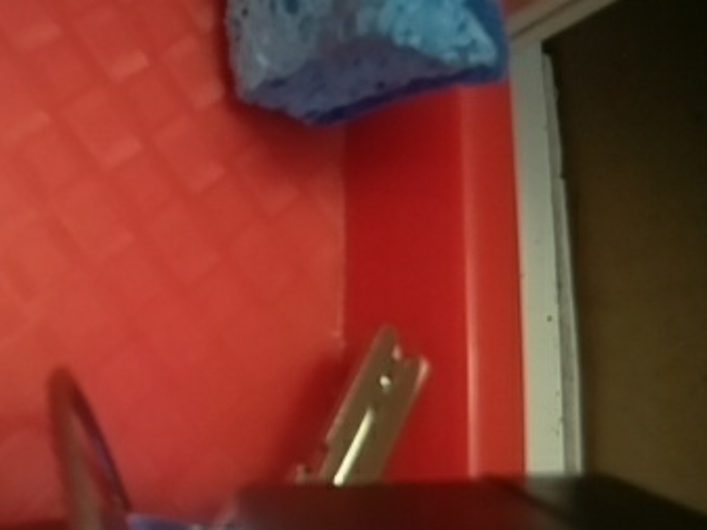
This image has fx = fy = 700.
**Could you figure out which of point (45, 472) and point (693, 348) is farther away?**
Point (693, 348).

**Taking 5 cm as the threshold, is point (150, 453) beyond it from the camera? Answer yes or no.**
Yes.

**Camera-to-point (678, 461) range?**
Approximately 13.0 cm.

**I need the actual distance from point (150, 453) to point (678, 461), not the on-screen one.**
Approximately 9.5 cm.

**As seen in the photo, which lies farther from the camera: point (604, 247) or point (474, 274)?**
Point (604, 247).

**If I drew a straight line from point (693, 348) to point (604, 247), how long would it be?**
Approximately 2.5 cm.

